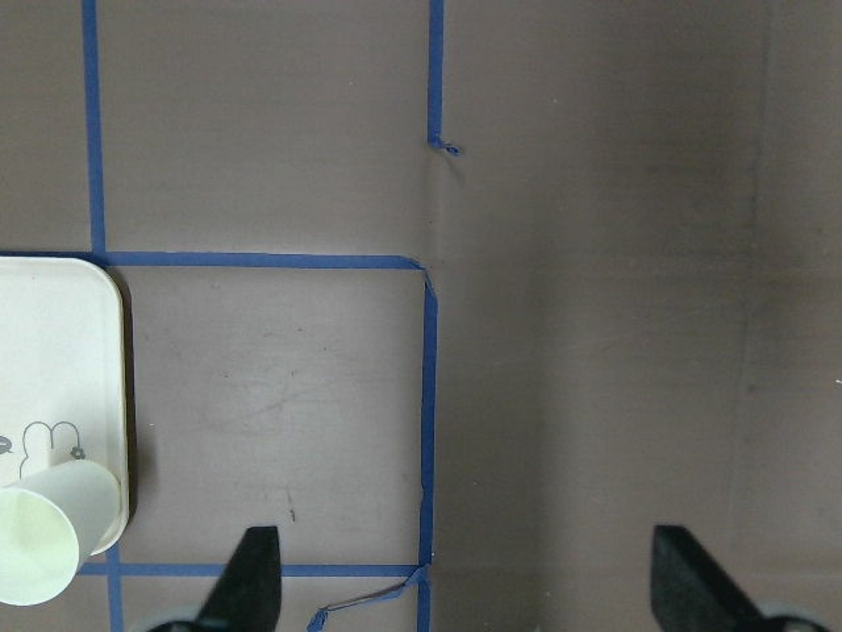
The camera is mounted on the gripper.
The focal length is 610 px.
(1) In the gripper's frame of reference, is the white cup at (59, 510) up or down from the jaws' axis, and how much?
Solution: Shift 8.7 cm down.
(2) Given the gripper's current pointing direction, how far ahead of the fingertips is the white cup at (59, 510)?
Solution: Around 20.9 cm to go.
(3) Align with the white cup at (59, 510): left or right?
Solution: Left!
